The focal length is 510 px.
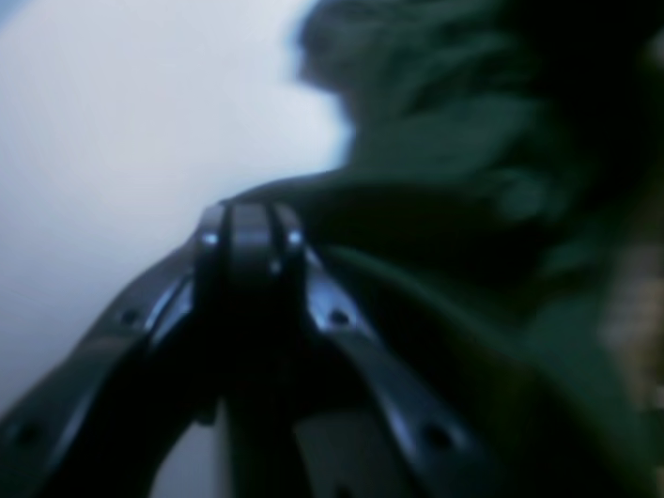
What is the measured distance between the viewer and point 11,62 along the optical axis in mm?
435

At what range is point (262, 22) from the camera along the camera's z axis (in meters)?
0.432

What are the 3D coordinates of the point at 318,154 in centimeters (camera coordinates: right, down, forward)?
(-1.0, -6.4, 35.5)

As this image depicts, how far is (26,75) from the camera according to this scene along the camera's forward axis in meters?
0.425

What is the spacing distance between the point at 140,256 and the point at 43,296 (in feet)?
0.231

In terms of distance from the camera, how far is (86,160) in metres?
0.371

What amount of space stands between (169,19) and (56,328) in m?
0.296

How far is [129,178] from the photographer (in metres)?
0.359

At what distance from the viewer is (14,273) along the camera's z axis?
323mm

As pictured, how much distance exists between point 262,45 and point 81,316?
258 mm

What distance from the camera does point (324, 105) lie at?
0.378 metres

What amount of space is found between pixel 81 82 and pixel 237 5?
152 mm

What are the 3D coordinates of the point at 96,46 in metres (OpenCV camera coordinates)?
(-0.212, -0.183, 0.437)

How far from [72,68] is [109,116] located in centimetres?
8.0

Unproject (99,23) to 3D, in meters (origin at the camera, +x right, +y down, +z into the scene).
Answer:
(-0.216, -0.210, 0.452)

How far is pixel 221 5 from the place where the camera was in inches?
17.68

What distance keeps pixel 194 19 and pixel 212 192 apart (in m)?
0.194

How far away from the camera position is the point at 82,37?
445mm
